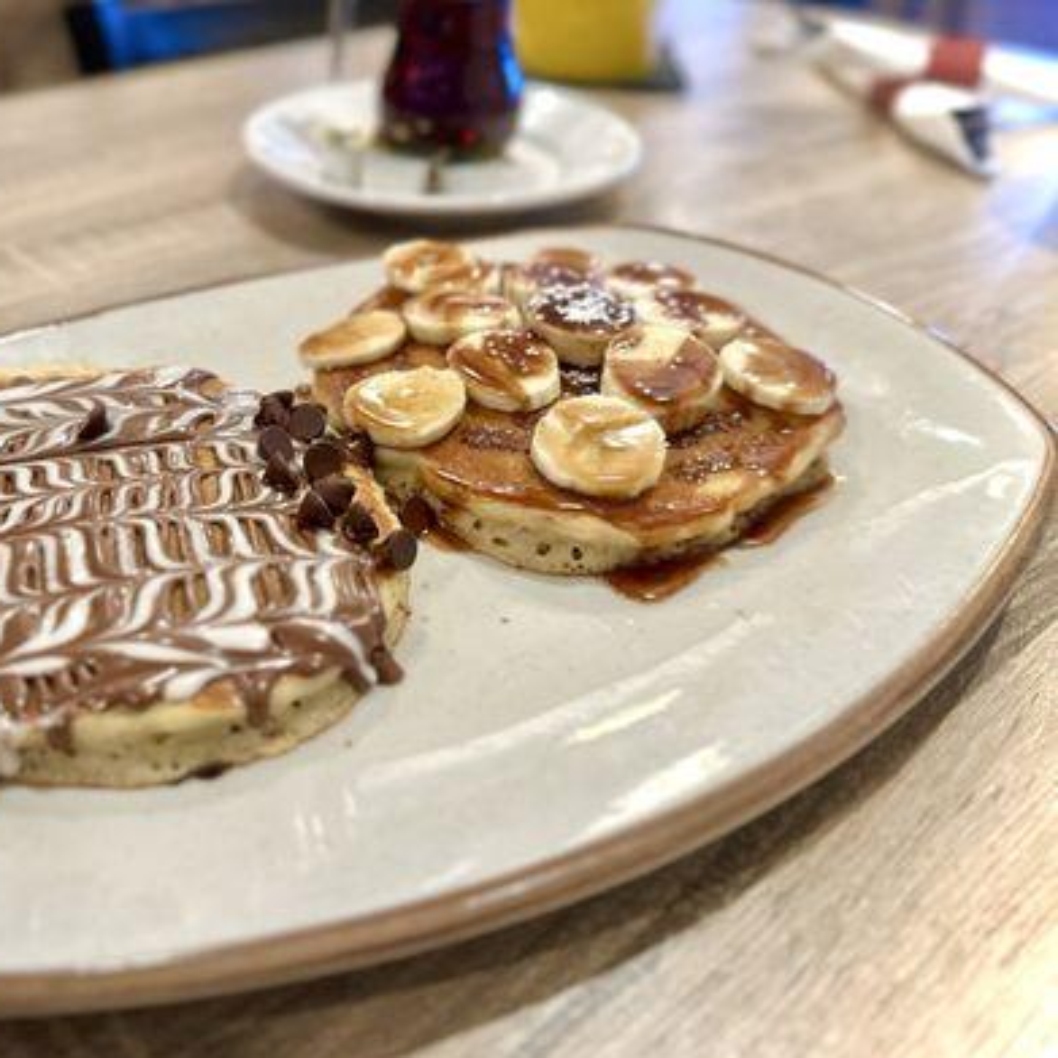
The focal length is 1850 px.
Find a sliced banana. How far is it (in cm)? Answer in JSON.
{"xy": [599, 447], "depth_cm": 43.0}
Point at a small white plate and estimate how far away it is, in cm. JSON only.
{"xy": [396, 182], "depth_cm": 62.3}
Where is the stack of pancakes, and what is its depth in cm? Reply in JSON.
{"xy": [572, 404], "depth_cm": 44.1}
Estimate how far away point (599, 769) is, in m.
0.369
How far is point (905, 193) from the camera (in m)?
0.655
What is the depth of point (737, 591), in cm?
42.3
